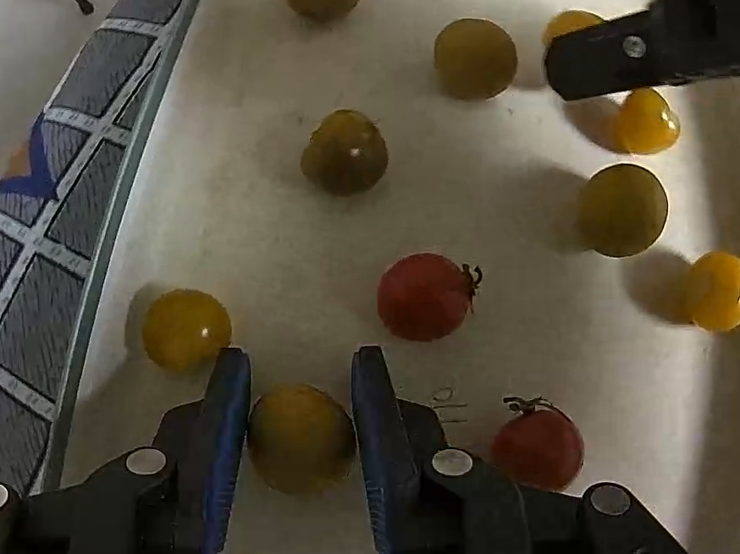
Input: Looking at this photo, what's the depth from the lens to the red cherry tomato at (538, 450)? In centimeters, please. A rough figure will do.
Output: Maybe 10 cm.
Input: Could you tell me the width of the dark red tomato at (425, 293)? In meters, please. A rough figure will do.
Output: 0.02 m, roughly.
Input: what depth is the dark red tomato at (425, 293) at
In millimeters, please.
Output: It's 115 mm away.
